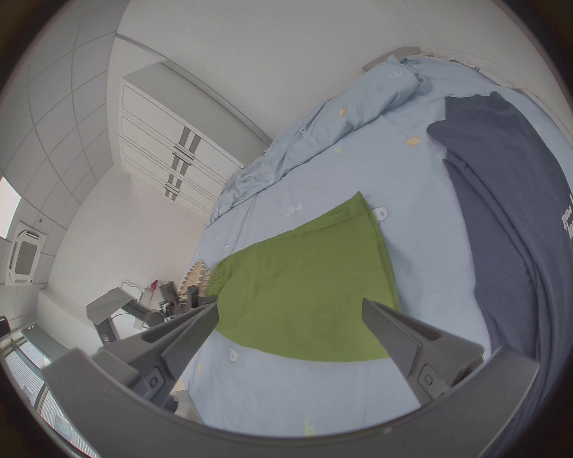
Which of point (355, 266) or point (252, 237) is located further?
point (252, 237)

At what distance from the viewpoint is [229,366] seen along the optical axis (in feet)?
0.93

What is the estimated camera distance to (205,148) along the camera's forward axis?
120.2 cm

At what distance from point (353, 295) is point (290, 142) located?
23.95 inches

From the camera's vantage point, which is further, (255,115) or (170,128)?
(255,115)

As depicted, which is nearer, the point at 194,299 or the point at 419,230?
the point at 419,230

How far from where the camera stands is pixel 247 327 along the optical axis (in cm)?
28.0

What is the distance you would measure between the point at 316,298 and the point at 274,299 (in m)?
0.09

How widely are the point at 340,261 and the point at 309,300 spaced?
0.08m

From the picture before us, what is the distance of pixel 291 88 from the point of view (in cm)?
106.0

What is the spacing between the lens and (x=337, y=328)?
0.17 m

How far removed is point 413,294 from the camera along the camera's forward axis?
0.15 m

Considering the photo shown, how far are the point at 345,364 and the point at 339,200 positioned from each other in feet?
0.96

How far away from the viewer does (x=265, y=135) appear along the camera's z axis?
1.53 meters

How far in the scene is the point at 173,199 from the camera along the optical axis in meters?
2.12

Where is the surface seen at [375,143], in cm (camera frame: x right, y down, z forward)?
(22.2, -21.3, 31.9)

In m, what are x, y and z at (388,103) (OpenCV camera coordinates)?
(0.294, -0.362, 0.312)

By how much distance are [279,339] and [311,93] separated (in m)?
1.62

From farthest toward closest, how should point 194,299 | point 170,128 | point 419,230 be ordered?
point 170,128
point 194,299
point 419,230

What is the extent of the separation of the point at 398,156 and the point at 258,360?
494mm

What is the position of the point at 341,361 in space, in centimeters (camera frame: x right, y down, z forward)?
(6.8, 15.8, 14.5)

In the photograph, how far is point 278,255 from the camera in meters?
0.34

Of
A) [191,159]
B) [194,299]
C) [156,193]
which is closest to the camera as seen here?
[194,299]
